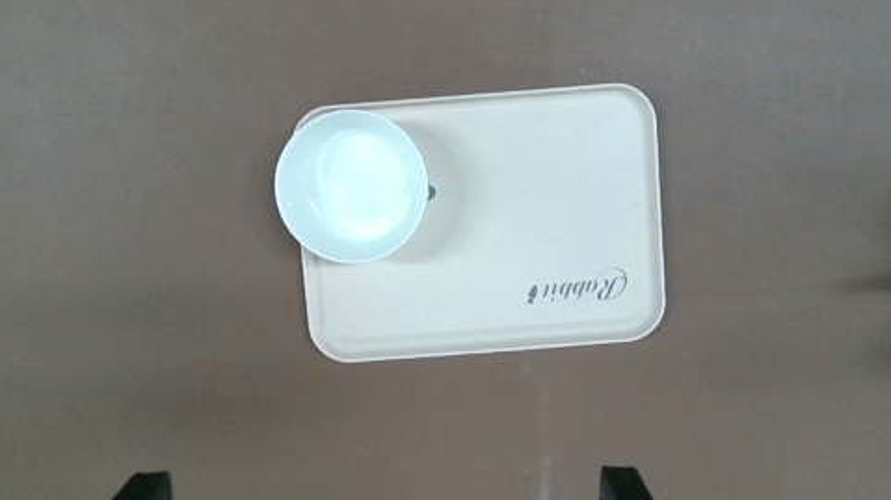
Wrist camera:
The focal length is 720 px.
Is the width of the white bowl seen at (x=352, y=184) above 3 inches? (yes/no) Yes
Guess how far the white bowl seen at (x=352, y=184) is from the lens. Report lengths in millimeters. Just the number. 593
